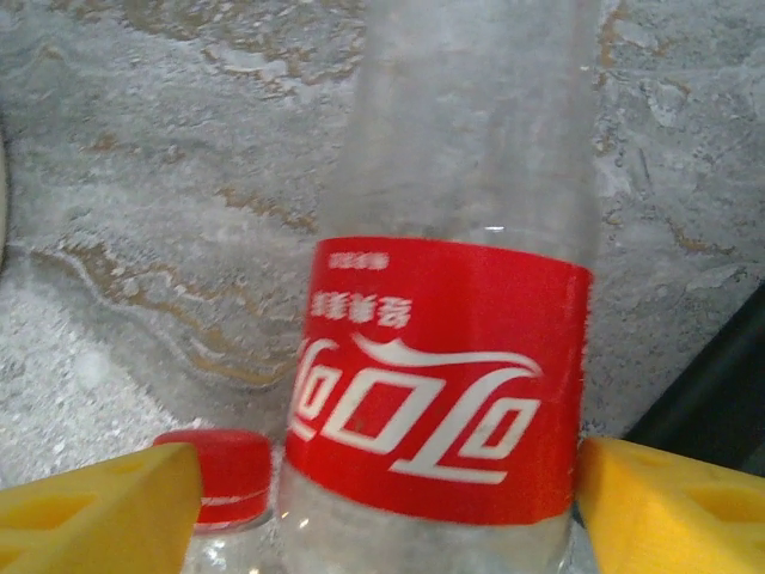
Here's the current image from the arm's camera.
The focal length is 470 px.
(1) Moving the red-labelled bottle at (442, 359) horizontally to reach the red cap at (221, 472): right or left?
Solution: Left
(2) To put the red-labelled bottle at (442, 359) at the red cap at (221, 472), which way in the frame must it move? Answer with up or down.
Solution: Down
